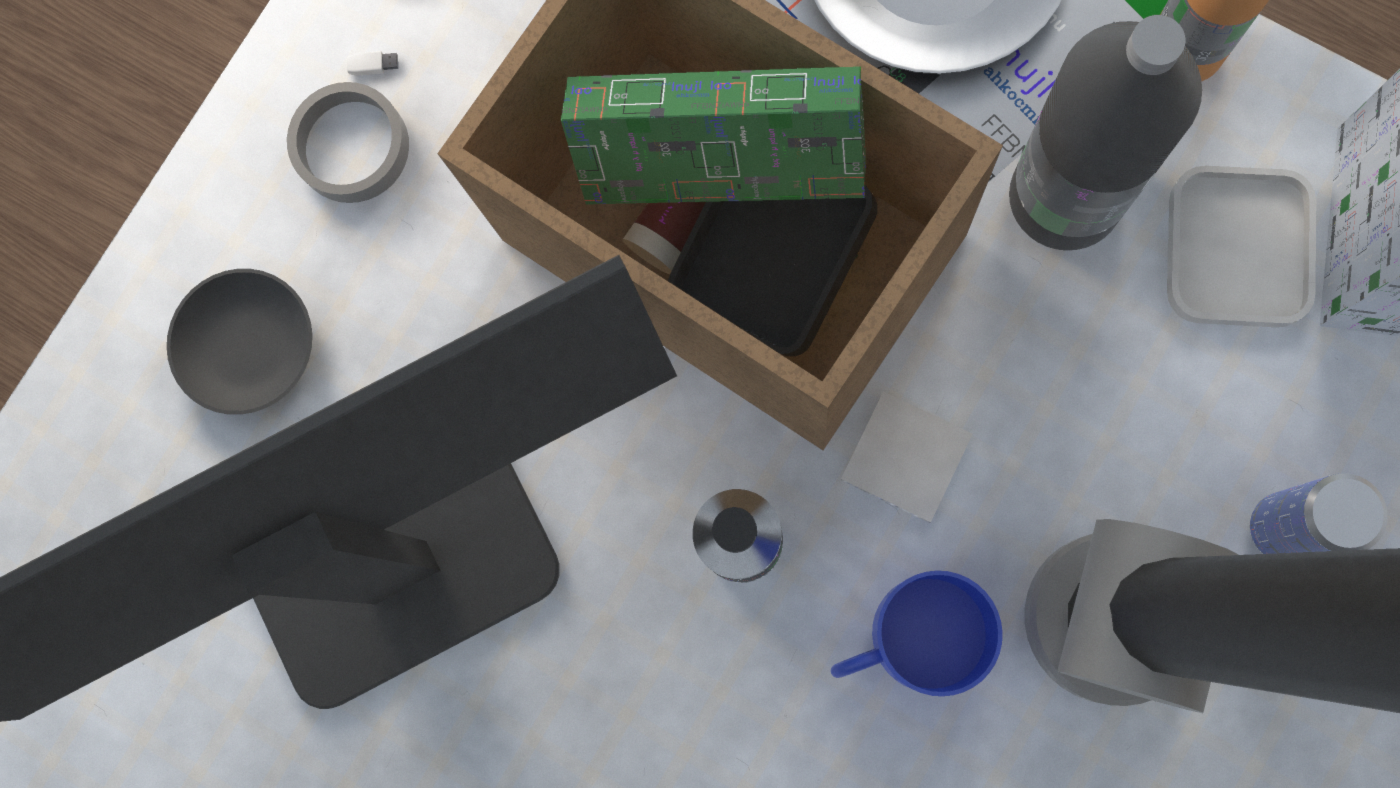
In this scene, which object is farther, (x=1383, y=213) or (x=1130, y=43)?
(x=1383, y=213)

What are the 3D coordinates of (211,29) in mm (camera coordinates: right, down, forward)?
(-655, -489, 2071)

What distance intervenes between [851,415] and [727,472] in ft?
0.340

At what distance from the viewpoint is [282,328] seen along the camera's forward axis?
1.207 m

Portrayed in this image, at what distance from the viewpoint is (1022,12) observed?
119.8 cm

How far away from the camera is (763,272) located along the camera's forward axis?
114.4 centimetres

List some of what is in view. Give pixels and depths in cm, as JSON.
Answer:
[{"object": "bottle", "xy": [1105, 131], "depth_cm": 94.1}, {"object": "bowl", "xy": [239, 341], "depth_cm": 120.8}]

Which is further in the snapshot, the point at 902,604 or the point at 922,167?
the point at 902,604

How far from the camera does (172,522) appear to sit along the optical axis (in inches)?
30.63

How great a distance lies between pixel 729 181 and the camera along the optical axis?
1032 mm

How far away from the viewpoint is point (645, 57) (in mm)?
1220

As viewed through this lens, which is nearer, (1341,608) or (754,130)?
(1341,608)

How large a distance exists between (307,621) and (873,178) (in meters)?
0.541

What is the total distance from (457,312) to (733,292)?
0.221m

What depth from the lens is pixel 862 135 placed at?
100.5cm

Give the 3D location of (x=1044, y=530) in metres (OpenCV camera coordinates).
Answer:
(0.256, 0.102, 1.148)

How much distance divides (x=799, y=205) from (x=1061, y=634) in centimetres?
36.3

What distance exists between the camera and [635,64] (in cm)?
120.8
